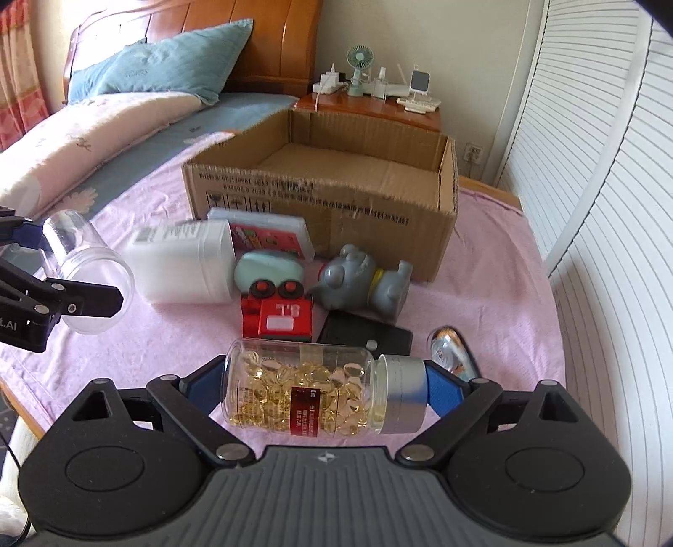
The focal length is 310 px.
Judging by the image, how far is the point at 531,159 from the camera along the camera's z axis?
32.46 inches

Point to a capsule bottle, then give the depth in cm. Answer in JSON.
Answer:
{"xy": [311, 391], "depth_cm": 11.8}

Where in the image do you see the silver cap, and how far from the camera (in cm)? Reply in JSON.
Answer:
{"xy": [402, 394], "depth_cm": 11.7}

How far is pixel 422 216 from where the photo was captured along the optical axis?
0.23 meters

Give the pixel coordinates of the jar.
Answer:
(86, 269)

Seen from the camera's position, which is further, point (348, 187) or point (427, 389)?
point (348, 187)

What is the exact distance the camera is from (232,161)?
1.122 feet

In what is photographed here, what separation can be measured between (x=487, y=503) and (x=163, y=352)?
0.23m

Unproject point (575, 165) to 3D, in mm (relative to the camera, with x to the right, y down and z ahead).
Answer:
(611, -303, 542)

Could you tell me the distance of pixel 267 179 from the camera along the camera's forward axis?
248mm

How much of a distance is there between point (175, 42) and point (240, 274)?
1222mm

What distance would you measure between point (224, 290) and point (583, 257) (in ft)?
2.01

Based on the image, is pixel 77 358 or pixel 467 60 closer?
pixel 77 358

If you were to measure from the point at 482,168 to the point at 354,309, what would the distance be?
4.282 feet

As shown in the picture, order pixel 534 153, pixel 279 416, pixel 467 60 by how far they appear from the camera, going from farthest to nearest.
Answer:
pixel 467 60 → pixel 534 153 → pixel 279 416

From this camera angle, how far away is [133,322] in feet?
0.76

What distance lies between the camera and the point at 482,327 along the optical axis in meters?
0.25

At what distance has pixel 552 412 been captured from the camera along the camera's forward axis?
0.229 feet

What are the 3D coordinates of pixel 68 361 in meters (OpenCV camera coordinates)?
(-0.219, 0.062, 0.196)

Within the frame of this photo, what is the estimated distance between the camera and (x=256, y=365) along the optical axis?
0.12 m
